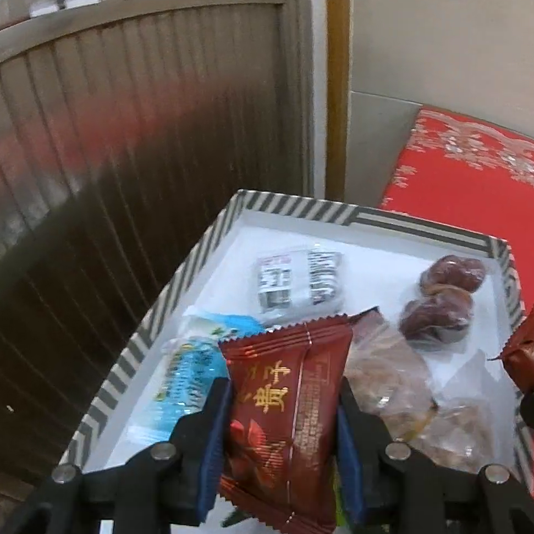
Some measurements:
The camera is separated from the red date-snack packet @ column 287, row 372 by 10.5 centimetres.
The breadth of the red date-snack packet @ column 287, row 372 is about 3.1 centimetres.
